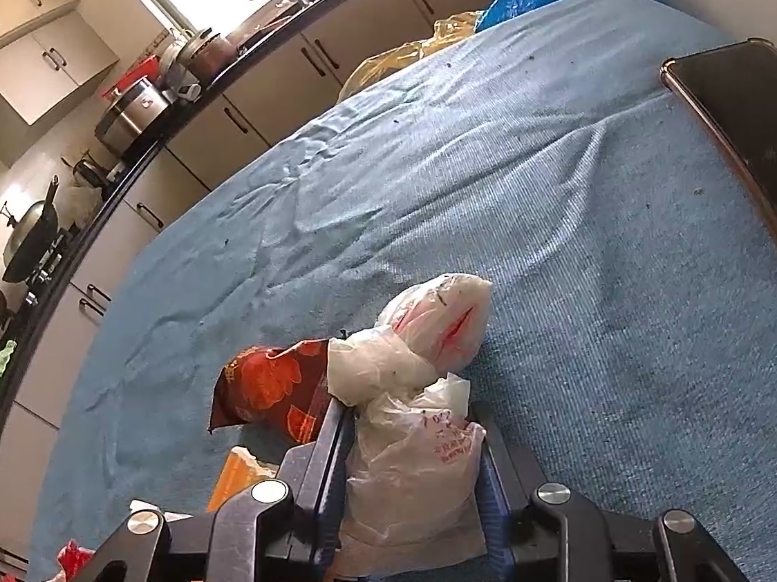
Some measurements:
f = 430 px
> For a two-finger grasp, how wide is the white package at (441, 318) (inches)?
1
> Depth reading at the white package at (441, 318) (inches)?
5
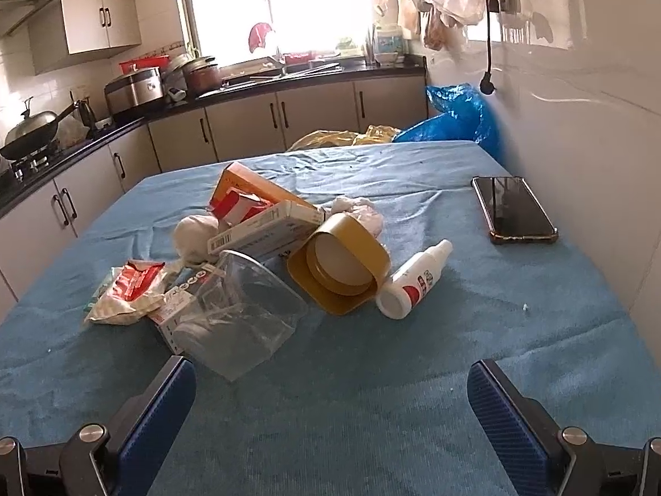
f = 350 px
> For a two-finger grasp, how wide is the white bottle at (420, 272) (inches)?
1
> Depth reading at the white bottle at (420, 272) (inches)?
11
